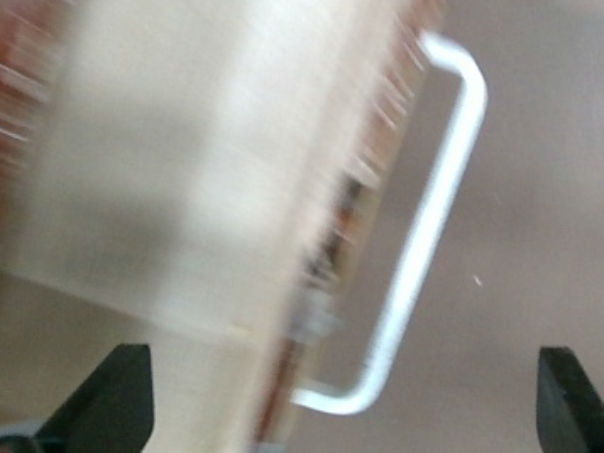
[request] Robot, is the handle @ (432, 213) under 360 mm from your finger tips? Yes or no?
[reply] yes
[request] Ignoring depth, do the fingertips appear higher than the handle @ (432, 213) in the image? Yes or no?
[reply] no
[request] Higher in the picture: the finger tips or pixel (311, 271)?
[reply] pixel (311, 271)
